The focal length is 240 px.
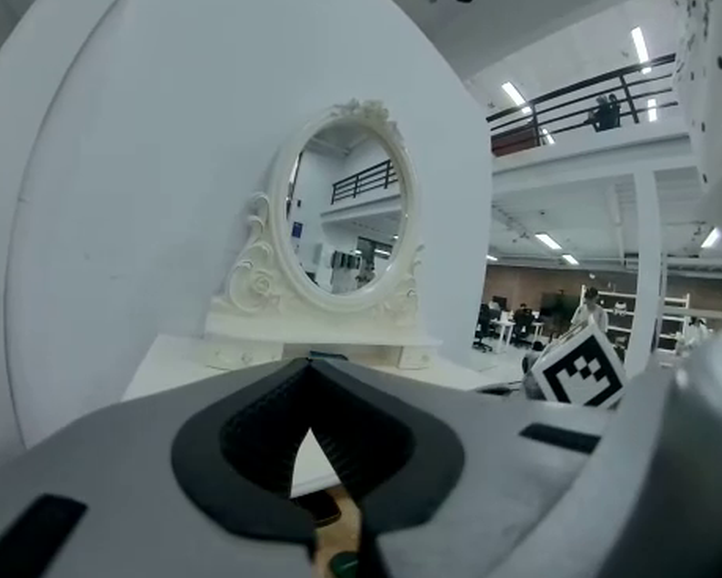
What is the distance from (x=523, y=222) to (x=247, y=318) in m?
5.530

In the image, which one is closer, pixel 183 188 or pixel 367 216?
pixel 183 188

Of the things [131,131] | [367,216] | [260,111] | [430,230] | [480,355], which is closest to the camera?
[131,131]

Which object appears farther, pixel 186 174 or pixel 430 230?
pixel 430 230

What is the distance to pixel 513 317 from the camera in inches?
241.51

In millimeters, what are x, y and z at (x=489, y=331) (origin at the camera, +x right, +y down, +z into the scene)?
(3166, 1097, 5803)

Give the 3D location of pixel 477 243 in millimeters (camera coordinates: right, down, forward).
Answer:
(607, -217, 1200)

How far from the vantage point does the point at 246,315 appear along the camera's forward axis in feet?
1.881

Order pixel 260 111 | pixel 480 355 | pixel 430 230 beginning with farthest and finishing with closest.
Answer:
1. pixel 480 355
2. pixel 430 230
3. pixel 260 111

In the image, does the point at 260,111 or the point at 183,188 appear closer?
the point at 183,188

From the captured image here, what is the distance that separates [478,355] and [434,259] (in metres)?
4.835

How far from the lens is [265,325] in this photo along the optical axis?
571mm

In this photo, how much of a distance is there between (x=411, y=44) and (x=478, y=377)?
4.815 ft

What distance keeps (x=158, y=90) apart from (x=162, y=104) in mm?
52

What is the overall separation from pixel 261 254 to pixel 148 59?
700 millimetres

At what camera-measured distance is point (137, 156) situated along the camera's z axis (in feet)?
1.240

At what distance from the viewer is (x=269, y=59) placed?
50.1 centimetres

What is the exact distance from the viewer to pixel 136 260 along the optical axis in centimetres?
43.5

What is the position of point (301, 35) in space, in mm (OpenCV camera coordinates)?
(-165, -885, 532)

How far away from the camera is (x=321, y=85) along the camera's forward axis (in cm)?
61.6

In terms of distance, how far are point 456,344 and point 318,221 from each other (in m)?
0.934

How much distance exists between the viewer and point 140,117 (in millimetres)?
351

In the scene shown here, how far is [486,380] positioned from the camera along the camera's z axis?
0.805m
